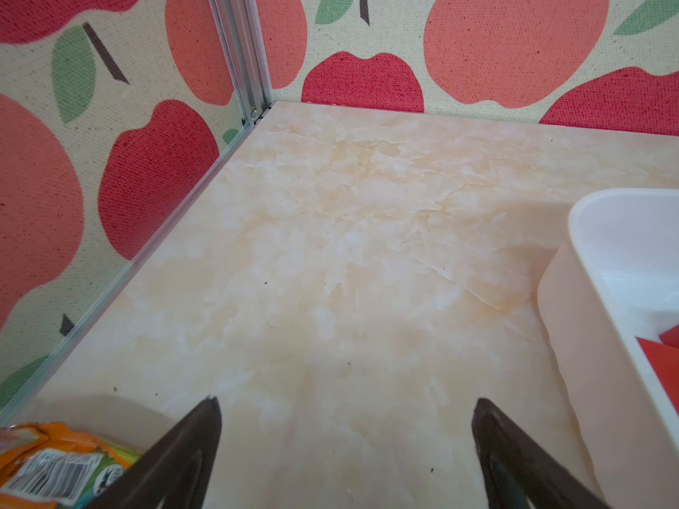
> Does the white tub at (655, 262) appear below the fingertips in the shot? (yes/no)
no
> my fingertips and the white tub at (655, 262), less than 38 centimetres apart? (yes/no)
yes
